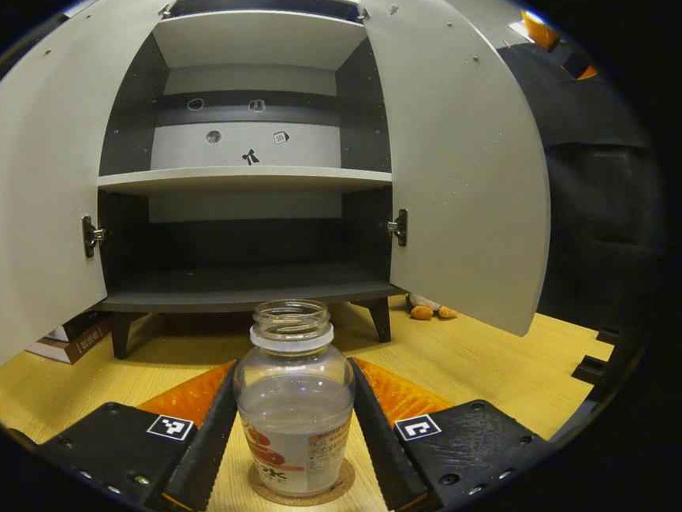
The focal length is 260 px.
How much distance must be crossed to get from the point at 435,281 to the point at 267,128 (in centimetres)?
52.2

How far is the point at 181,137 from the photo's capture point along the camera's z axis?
437 millimetres

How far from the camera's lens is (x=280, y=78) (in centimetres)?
49.7

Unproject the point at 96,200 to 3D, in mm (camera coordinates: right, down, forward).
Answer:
(-310, -83, 202)

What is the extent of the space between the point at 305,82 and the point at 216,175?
499 mm

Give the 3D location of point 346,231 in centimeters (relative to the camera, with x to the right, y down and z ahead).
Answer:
(1.3, -6.2, 56.6)

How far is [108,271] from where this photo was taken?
0.806 ft

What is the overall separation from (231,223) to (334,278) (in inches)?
10.85

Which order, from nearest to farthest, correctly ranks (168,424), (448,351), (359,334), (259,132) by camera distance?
1. (168,424)
2. (448,351)
3. (359,334)
4. (259,132)

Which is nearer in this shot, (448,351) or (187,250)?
(448,351)

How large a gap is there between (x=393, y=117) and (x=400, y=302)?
1.510ft

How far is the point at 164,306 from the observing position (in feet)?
0.867

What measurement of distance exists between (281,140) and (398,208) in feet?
1.186

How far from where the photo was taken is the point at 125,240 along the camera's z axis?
316 millimetres

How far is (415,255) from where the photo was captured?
13.31 inches

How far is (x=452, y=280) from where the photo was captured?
276mm

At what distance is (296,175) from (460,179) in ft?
0.666

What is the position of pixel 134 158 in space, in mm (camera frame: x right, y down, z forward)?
(-389, -220, 329)

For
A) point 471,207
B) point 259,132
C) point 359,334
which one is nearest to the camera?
point 471,207

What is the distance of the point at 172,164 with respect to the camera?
444 mm

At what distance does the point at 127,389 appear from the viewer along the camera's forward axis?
0.648ft

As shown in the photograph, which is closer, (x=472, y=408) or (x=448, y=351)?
(x=472, y=408)

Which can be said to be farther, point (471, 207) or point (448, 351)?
point (448, 351)
